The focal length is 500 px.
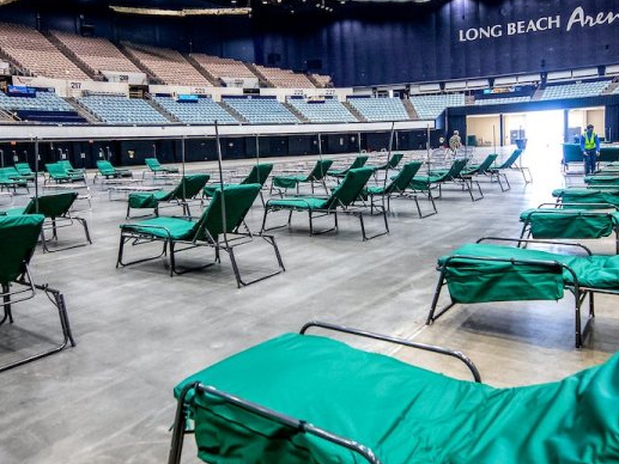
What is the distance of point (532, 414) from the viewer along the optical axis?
1290 millimetres

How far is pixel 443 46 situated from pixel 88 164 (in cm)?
2350

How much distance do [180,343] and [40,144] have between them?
17505mm

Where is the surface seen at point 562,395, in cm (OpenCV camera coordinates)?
(57, 37, 127)

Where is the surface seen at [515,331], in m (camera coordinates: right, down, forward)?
(1.14, 0.55, 3.06)

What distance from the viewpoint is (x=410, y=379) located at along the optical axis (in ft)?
5.43

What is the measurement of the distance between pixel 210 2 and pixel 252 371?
99.0ft

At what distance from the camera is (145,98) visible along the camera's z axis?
2435 cm

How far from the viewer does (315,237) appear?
6037mm

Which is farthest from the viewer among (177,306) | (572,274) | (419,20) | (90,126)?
(419,20)

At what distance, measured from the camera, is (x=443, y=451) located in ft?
4.31

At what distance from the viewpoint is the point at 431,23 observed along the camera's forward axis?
3245cm

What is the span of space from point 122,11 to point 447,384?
1185 inches

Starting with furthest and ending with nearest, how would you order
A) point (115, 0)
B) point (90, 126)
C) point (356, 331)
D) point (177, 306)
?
point (115, 0)
point (90, 126)
point (177, 306)
point (356, 331)

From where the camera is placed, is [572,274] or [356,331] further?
[572,274]

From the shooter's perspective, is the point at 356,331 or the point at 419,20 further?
the point at 419,20

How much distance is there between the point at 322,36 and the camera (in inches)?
1370

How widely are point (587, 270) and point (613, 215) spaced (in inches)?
67.2

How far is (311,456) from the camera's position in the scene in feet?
4.13

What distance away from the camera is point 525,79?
3114 centimetres

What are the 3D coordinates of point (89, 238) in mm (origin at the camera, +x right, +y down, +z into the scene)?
(-2704, 77, 5914)

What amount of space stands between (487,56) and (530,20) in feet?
9.43

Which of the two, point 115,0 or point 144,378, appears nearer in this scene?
point 144,378
